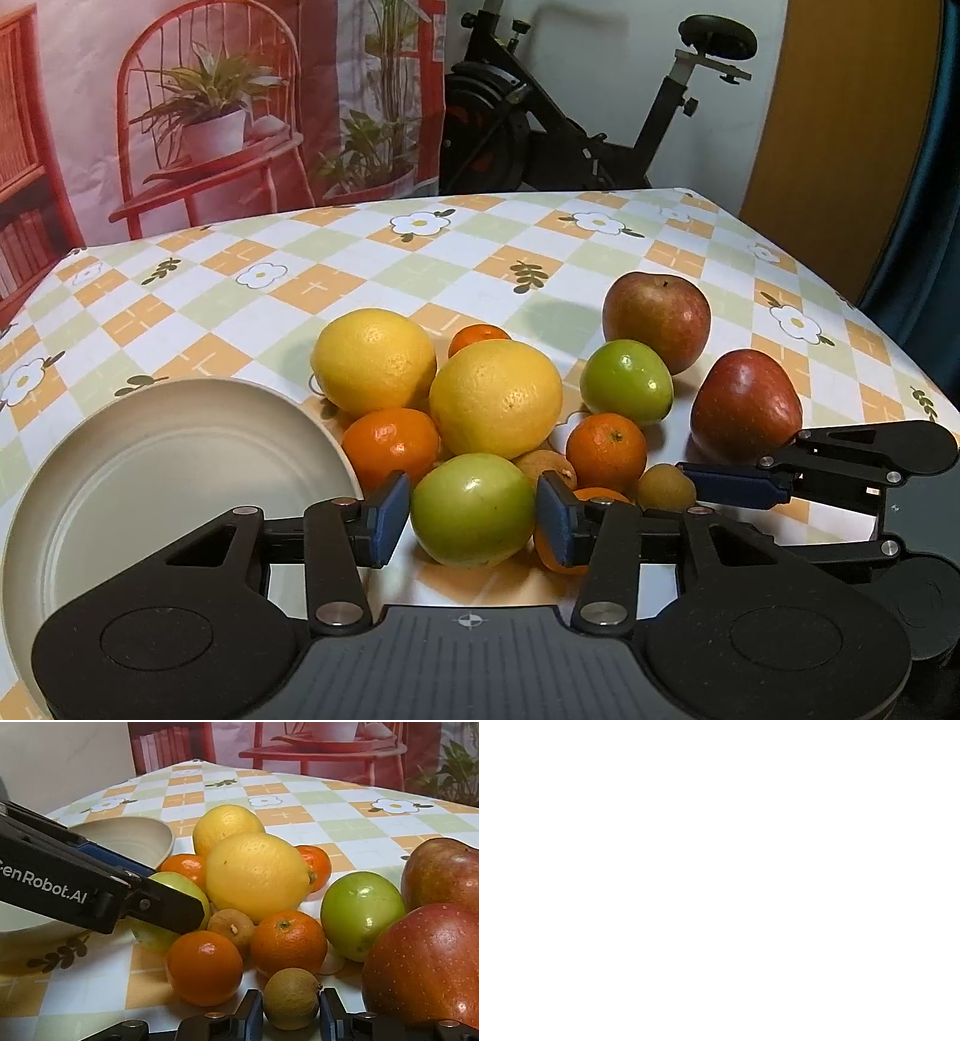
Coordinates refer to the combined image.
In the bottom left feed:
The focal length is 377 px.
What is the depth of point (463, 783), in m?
1.047
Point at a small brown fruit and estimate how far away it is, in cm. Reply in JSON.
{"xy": [291, 998], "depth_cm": 14.1}
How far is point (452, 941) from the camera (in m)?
0.121
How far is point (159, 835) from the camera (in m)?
0.318
